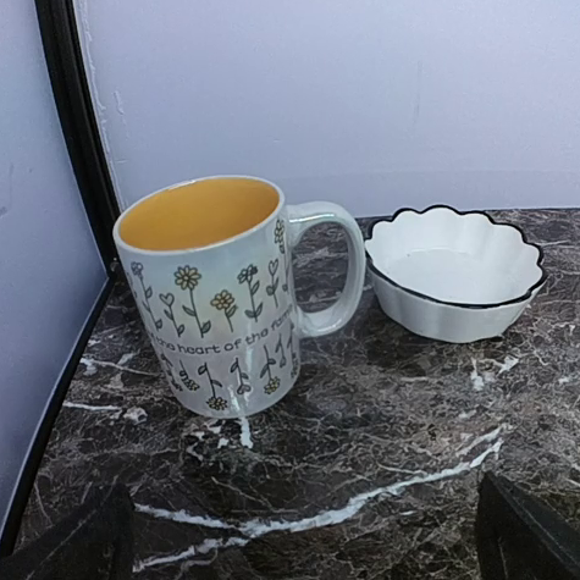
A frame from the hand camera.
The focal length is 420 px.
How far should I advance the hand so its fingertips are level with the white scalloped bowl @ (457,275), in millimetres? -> 238 millimetres.
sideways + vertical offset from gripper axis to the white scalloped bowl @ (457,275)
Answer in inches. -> Right: 5.0 inches; down: 1.3 inches.
